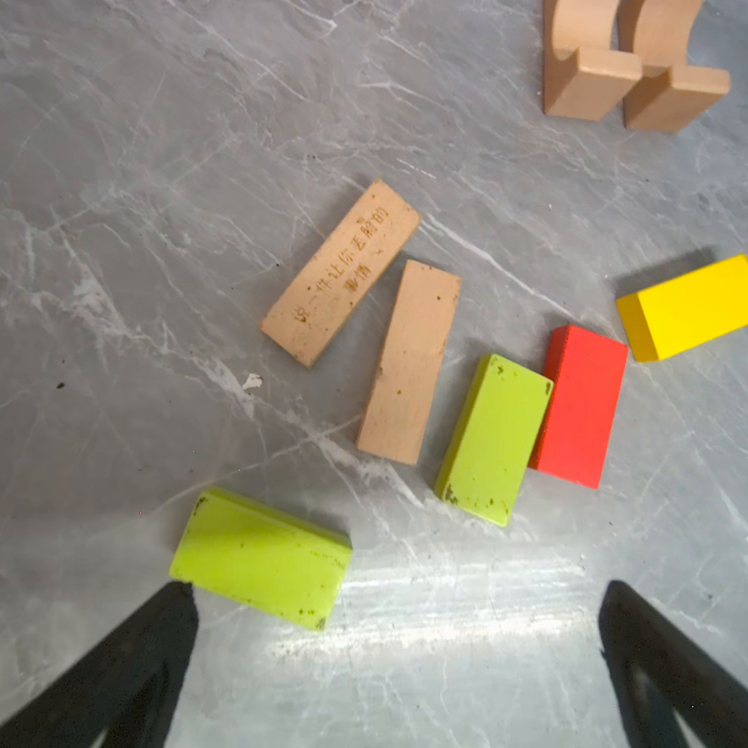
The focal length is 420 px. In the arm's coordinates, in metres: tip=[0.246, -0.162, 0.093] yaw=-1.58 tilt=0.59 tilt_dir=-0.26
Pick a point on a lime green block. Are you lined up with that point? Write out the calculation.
Lime green block: pixel (494, 438)
Where the gripper would land: (361, 518)
Gap right in the image ≈ 0.053 m
Gap up in the image ≈ 0.031 m
Image right, in the arm's axes = (cos(yaw), sin(yaw)) = (cos(-1.58), sin(-1.58)) = (-0.009, -1.000)
Image up, in the arm's axes = (-sin(yaw), cos(yaw)) = (1.000, -0.009)
Move = gap right × image right + gap up × image up = 0.053 × (-0.009, -1.000) + 0.031 × (1.000, -0.009) = (0.031, -0.053) m
Goal = tip + move = (0.246, -0.162) + (0.031, -0.053) = (0.277, -0.215) m
Distance to move = √(0.031² + (-0.053)²) = 0.061 m
Lined up (within 0.02 m)? 0.061 ≥ 0.02, so no
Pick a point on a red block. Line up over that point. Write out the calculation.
Red block: pixel (581, 406)
Where the gripper would land: (361, 518)
Gap right in the image ≈ 0.092 m
Gap up in the image ≈ 0.044 m
Image right, in the arm's axes = (cos(yaw), sin(yaw)) = (cos(-1.58), sin(-1.58)) = (-0.009, -1.000)
Image up, in the arm's axes = (-sin(yaw), cos(yaw)) = (1.000, -0.009)
Move = gap right × image right + gap up × image up = 0.092 × (-0.009, -1.000) + 0.044 × (1.000, -0.009) = (0.043, -0.092) m
Goal = tip + move = (0.246, -0.162) + (0.043, -0.092) = (0.289, -0.254) m
Distance to move = √(0.043² + (-0.092)²) = 0.102 m
Lined up to begin with (within 0.02 m)? 0.102 ≥ 0.02, so no
